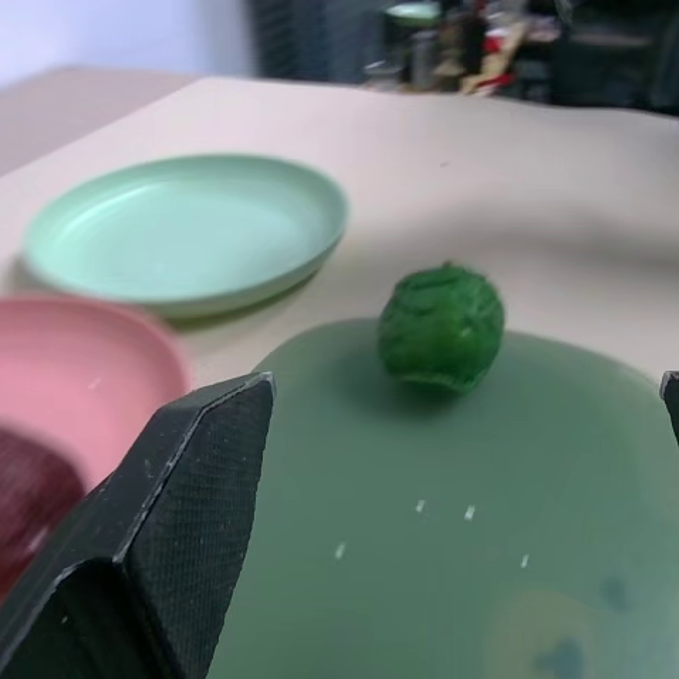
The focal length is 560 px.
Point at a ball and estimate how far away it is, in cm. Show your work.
Pixel: (442, 327)
Edge pixels: (428, 385), (454, 264)
Size in the image = √((454 − 428)² + (385 − 264)²) = 124 px
Actual size ≈ 5.4 cm
Distance from the camera = focal length × actual size / size in the image = 560 × 5.4 / 124 = 24.4 cm
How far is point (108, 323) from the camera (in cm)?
27.0
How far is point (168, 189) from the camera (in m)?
0.416
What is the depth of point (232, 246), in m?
0.365
